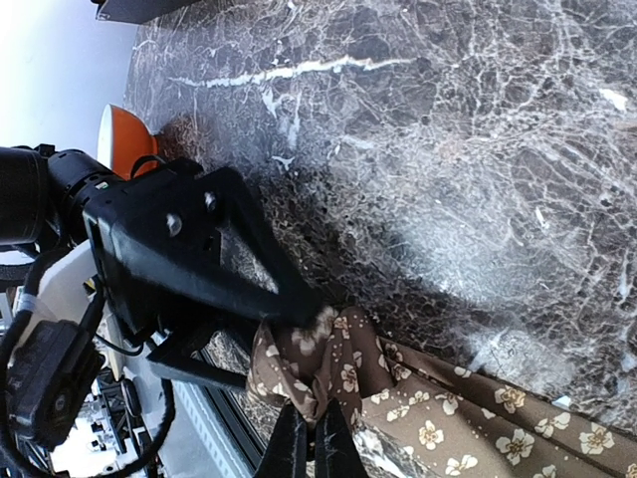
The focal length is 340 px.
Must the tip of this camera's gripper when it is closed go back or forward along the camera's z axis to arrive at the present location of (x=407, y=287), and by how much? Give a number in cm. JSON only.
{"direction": "forward", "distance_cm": 2.4}

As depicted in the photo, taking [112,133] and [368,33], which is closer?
[368,33]

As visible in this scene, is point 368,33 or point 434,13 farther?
point 368,33

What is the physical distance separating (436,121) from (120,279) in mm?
135

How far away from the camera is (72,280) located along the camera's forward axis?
0.126 meters

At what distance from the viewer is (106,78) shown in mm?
489

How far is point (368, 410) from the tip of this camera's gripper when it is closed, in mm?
37

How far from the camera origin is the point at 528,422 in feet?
0.265

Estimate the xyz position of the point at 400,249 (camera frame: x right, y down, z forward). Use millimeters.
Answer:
(33, 3, 119)

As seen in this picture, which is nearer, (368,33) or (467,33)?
(467,33)

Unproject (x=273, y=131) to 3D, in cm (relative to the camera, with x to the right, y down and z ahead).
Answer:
(-1.9, -5.6, 17.1)

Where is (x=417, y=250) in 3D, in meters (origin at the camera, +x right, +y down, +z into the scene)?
(0.037, 0.004, 0.114)

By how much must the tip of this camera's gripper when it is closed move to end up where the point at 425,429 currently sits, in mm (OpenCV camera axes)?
(40, 14, 8)

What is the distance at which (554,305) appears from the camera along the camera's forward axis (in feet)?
0.257

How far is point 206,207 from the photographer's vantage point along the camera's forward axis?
0.142 metres

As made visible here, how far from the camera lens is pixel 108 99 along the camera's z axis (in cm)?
51.3

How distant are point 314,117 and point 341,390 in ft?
0.373

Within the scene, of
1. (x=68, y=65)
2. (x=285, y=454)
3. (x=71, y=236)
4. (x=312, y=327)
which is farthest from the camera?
(x=68, y=65)

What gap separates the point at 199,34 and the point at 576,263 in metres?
0.295

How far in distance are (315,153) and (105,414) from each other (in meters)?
3.316

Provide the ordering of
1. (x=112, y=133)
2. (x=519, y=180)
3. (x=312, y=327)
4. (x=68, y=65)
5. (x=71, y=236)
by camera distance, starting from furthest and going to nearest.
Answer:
(x=68, y=65), (x=112, y=133), (x=71, y=236), (x=312, y=327), (x=519, y=180)

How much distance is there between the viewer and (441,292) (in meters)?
0.108

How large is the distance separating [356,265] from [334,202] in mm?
28

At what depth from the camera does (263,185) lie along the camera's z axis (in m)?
0.181

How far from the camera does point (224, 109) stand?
21.1 centimetres

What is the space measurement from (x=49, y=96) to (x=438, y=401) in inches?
26.92

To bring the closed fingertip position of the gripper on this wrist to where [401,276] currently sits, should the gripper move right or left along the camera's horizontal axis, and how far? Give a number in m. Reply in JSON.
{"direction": "right", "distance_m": 0.033}
